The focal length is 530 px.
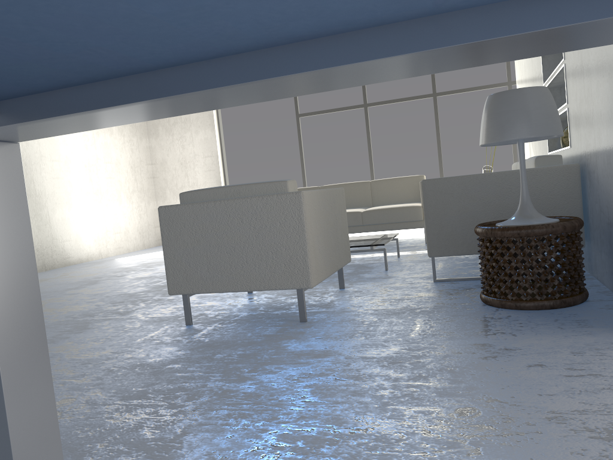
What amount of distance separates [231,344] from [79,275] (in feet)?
12.3

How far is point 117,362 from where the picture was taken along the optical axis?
208 centimetres

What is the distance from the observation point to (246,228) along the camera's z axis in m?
2.44

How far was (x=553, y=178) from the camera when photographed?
2.76 m

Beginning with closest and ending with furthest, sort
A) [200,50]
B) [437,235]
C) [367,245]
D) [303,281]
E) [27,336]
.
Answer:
1. [200,50]
2. [27,336]
3. [303,281]
4. [437,235]
5. [367,245]

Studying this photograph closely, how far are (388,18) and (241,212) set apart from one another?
6.29ft

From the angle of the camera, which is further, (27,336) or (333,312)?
(333,312)

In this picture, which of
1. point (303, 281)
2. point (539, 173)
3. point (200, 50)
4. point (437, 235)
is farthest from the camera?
point (437, 235)

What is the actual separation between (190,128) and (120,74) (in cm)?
782

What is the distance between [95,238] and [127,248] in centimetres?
68

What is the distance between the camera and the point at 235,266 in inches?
97.4

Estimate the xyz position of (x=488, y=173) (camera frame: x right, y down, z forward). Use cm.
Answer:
(98, -30, 286)

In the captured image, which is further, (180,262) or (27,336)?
(180,262)

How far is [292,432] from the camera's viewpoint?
4.28 feet

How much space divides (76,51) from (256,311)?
2.28m

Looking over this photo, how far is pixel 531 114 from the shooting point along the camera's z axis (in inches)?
86.5

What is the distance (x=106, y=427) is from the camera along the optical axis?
4.77 ft

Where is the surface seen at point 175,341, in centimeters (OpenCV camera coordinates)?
(-57, 49, 232)

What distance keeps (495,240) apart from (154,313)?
1.86 meters

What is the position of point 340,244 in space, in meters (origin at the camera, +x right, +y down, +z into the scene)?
(0.19, 0.08, 2.91)

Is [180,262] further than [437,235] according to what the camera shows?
No

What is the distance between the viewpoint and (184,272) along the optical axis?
2.56 m

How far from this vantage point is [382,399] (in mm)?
1450
